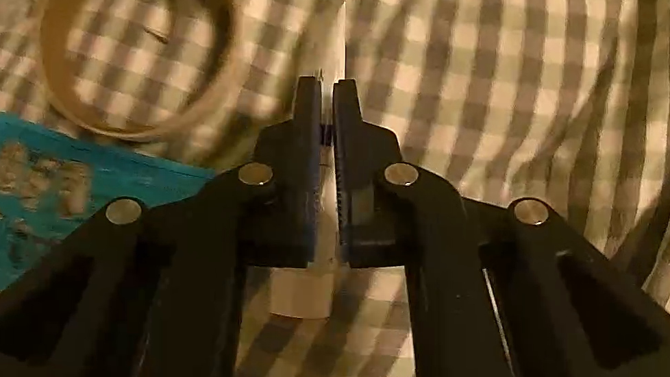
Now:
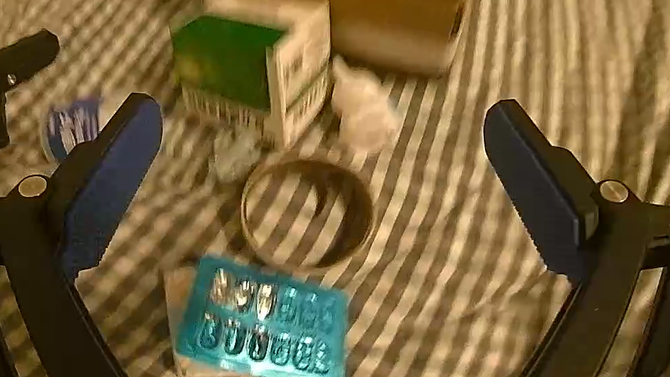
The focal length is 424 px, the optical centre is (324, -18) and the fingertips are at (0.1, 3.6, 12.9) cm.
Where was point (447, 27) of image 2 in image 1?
out of view
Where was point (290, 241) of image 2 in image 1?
[131, 88]
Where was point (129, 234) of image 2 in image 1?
out of view
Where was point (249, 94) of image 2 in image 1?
out of view
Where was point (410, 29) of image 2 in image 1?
out of view
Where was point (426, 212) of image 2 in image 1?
[350, 18]
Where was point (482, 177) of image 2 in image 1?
out of view
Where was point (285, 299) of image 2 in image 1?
[101, 183]
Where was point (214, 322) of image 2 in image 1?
out of view
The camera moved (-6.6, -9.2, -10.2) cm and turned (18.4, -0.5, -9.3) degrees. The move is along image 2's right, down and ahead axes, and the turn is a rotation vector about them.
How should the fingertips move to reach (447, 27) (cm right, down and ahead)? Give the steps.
Match in image 1: out of view, so can't triangulate
Depth: about 29.1 cm
Right of the camera: about 8.7 cm
Down from the camera: about 3.2 cm
Offset = (right, down, depth) - fingertips = (8.7, 3.2, 29.1) - (0.1, 3.6, 12.9) = (8.6, -0.4, 16.2) cm
Between the fingers? no
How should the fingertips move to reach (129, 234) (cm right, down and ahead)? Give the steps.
Match in image 1: out of view, so can't triangulate
Depth: about 22.1 cm
Right of the camera: about -12.8 cm
Down from the camera: about 16.6 cm
Offset = (right, down, depth) - fingertips = (-12.8, 16.6, 22.1) - (0.1, 3.6, 12.9) = (-12.9, 13.0, 9.2) cm
Between the fingers? no
